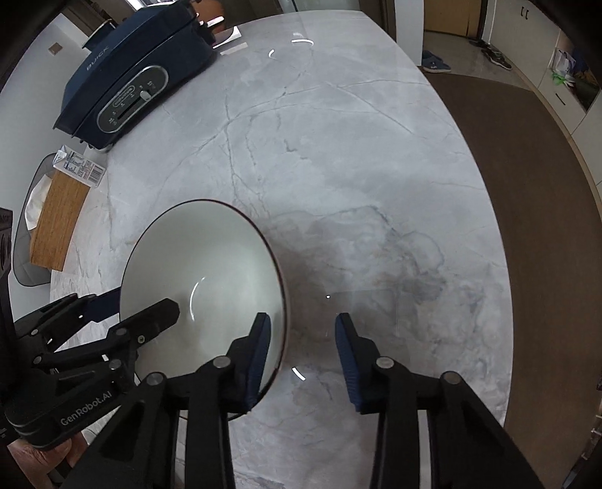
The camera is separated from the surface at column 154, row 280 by 13.4 centimetres.
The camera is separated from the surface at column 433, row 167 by 14.4 centimetres.
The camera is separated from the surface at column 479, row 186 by 13.2 centimetres.
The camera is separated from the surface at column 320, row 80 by 19.0 centimetres.
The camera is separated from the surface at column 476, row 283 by 12.1 centimetres.
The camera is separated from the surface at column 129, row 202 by 22.6 centimetres.
